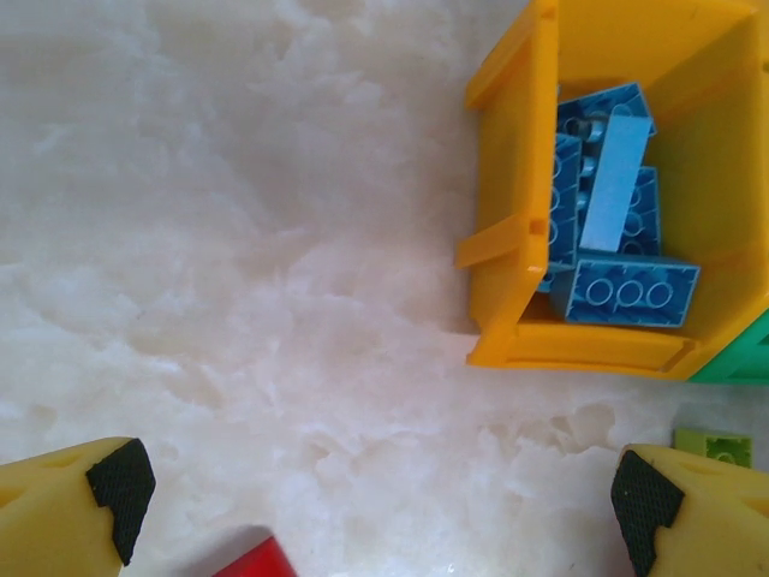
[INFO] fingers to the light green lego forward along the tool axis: 0.127 m.
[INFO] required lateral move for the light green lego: Right.
